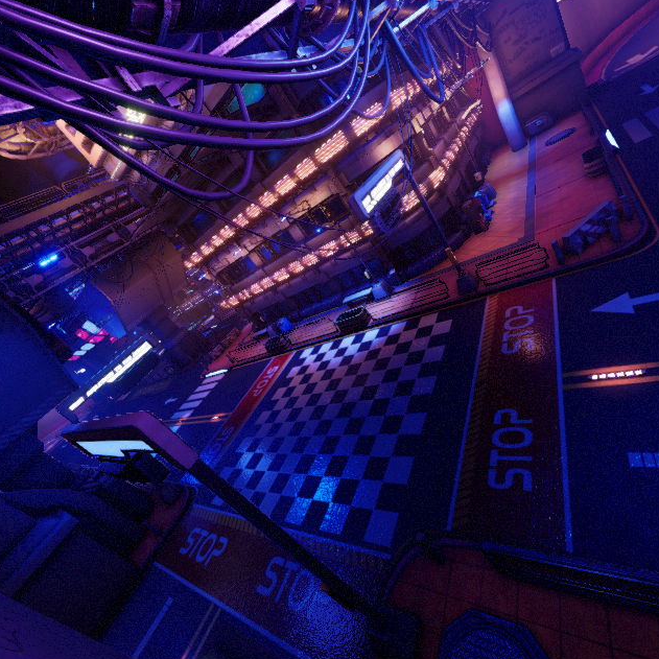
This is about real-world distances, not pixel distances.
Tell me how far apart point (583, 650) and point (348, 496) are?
669cm

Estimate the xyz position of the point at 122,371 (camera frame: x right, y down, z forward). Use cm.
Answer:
(-1071, 216, 1737)

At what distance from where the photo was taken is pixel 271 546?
1148 centimetres

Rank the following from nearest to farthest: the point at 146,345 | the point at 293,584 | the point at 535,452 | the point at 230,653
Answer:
1. the point at 230,653
2. the point at 535,452
3. the point at 293,584
4. the point at 146,345

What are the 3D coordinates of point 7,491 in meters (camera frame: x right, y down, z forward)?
(-14.54, 7.32, 15.19)

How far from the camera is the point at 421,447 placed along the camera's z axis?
1095 cm

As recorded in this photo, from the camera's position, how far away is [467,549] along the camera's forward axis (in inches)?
302

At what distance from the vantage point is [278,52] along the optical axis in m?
7.55

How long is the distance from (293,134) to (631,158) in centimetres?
1787

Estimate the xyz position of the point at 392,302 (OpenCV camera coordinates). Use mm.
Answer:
(3849, -1671, 20511)

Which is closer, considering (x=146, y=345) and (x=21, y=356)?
(x=21, y=356)

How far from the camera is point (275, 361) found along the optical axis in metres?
25.1

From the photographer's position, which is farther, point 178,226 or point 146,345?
point 178,226

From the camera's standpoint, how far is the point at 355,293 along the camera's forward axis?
2333 cm

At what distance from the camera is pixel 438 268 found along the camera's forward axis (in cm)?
2031

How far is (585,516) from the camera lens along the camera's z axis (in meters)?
7.03

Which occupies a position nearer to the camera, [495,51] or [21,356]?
[21,356]

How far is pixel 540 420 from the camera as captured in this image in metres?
9.24

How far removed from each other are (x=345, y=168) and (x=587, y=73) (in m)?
38.0

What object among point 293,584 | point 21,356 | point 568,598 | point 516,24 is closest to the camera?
point 568,598

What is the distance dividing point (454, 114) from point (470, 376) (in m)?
26.9

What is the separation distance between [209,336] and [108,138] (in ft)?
153

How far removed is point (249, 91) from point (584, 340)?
20.5m
